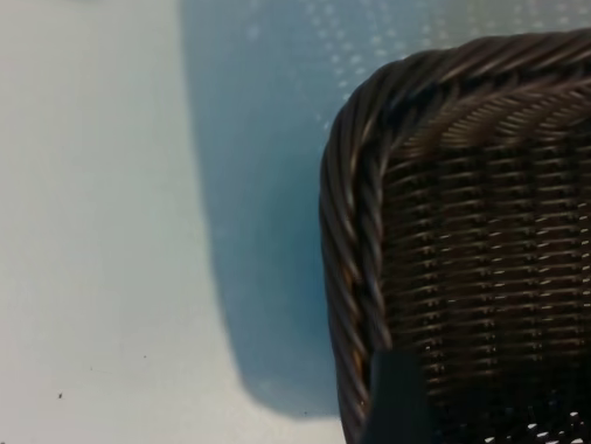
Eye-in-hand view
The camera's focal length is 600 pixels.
(1) What's the depth of the spot at x=514, y=273 in this frame (inches)?
Solution: roughly 9.3 inches
(2) i need the depth for the spot at x=22, y=438
Report lengths in inches.
Solution: roughly 8.7 inches
(3) how far the spot at x=22, y=438 from the spot at x=46, y=327
Report lengths in inches.
Solution: roughly 1.7 inches
(4) Give me the range from the camera to the spot at x=46, y=327. Report lengths in inches.
Solution: roughly 8.4 inches
(5) I'd like the distance from the camera to the spot at x=539, y=29. Report lengths in inches.
Solution: roughly 8.8 inches
(6) Please report the distance between the lens and the spot at x=103, y=396. Report lengths in inches.
Solution: roughly 8.9 inches
